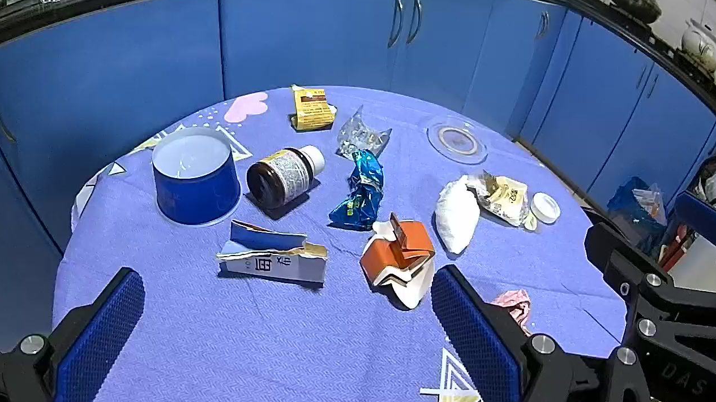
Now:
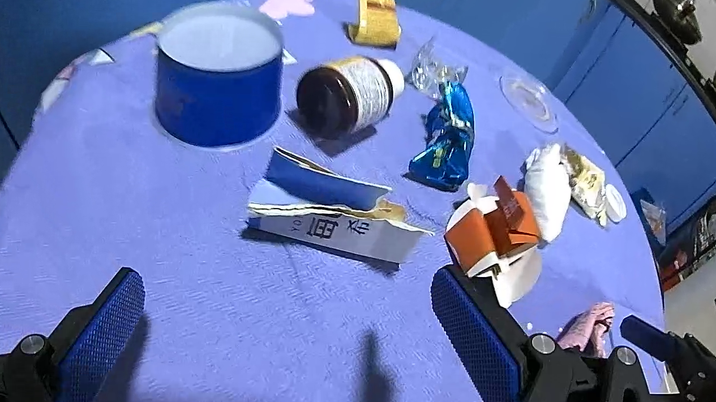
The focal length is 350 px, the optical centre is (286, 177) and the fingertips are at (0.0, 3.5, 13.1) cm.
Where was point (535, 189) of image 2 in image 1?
[440, 216]
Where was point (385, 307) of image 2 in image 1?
[313, 311]
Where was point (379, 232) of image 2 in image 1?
[297, 262]
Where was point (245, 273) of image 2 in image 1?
[220, 298]
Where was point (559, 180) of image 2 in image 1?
[466, 203]
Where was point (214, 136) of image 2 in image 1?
[196, 218]
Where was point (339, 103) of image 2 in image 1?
[270, 185]
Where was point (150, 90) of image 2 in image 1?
[153, 190]
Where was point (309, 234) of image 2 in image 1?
[257, 270]
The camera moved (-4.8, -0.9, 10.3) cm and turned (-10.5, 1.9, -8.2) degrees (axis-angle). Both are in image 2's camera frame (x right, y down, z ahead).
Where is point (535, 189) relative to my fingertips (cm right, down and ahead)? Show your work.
Same point in image 1: (440, 216)
Lens distortion: too large to triangulate
Depth ≈ 20.4 cm
Right of the camera ≈ 17.8 cm
Down from the camera ≈ 0.9 cm
Offset = (right, down, depth) - fingertips = (17.8, 0.9, 20.4) - (0.0, 3.5, 13.1) = (17.8, -2.6, 7.3) cm
Would closing now pinch that exact spot? no
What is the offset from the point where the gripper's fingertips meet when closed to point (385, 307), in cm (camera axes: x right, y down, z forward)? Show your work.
Same point in image 1: (313, 311)
Lens distortion: too large to triangulate
Depth ≈ 15.7 cm
Right of the camera ≈ 4.8 cm
Down from the camera ≈ 6.3 cm
Offset = (right, down, depth) - fingertips = (4.8, 6.3, 15.7) - (0.0, 3.5, 13.1) = (4.8, 2.8, 2.6) cm
Would closing now pinch that exact spot? no
